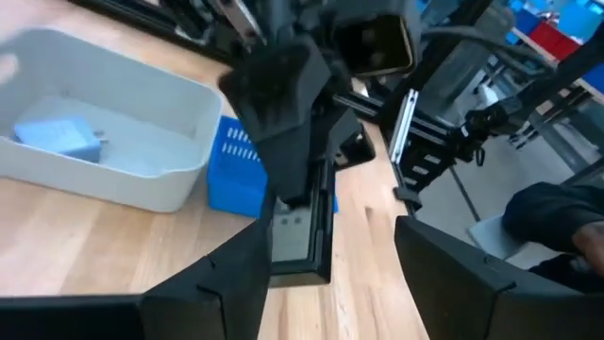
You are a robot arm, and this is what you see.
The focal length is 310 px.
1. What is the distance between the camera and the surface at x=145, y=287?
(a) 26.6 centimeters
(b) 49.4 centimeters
a
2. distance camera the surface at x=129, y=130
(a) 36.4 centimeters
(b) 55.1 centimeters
a
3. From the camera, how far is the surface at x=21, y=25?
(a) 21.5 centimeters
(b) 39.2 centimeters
b
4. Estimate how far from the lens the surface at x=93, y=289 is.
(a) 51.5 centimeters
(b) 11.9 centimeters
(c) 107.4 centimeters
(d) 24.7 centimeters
d
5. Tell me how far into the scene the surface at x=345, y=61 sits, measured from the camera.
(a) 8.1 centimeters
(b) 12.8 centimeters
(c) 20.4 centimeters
c
